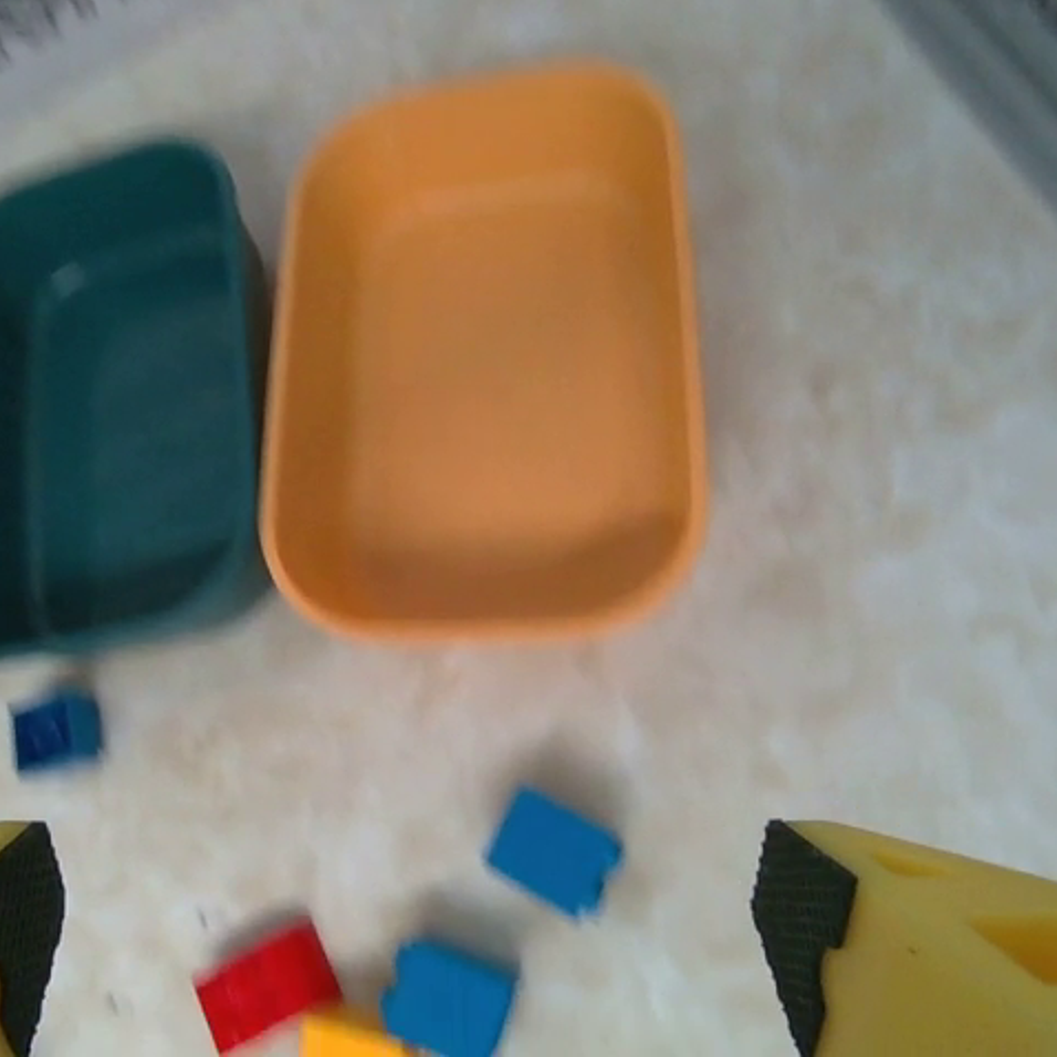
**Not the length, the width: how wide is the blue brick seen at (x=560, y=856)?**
40 mm

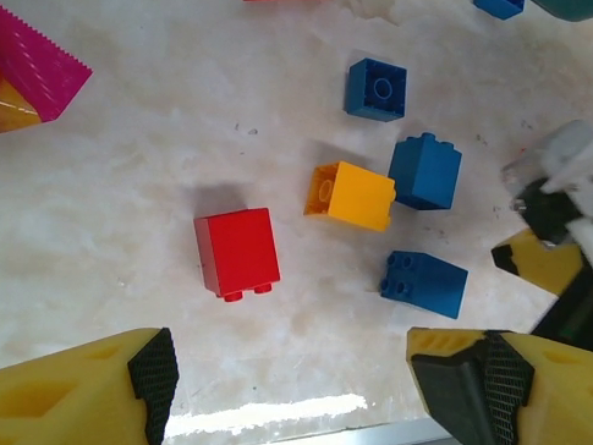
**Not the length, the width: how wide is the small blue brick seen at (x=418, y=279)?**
31 mm

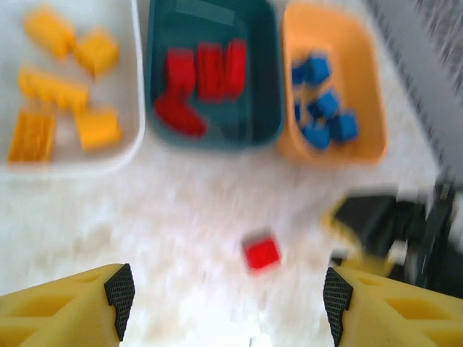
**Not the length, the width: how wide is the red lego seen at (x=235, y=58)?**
26 mm

